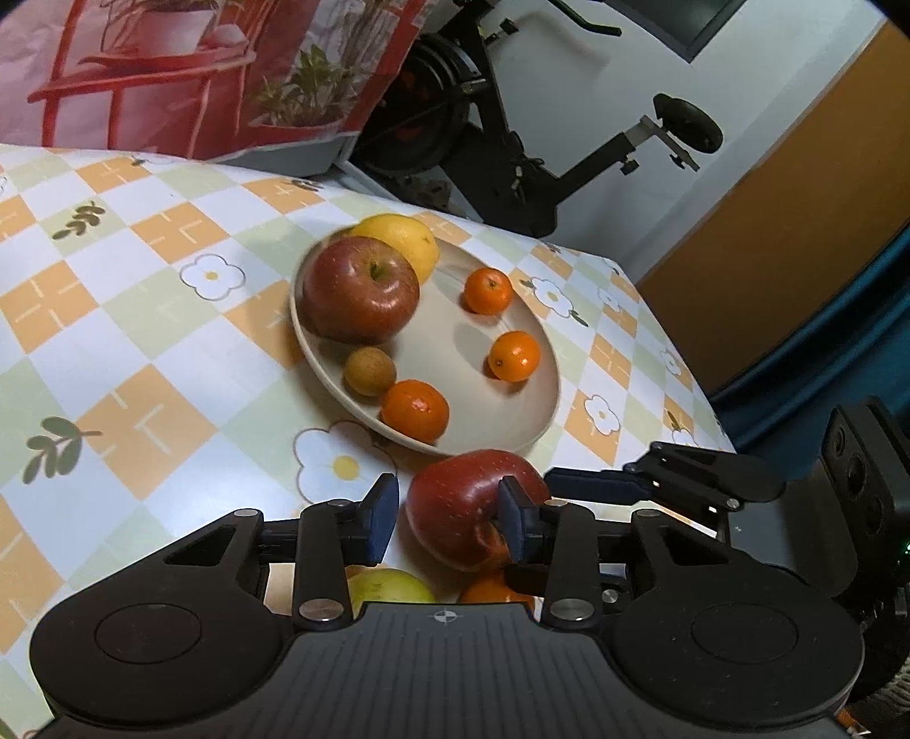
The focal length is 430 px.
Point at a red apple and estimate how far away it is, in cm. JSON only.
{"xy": [450, 506], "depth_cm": 15.9}
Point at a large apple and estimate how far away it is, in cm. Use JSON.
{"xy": [358, 291], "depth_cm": 21.2}
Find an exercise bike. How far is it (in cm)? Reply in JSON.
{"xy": [418, 129], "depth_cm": 112.1}
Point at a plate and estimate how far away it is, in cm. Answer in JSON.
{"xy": [443, 345], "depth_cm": 29.6}
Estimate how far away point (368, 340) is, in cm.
23.4
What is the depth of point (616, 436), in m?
0.347
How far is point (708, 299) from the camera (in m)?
0.768
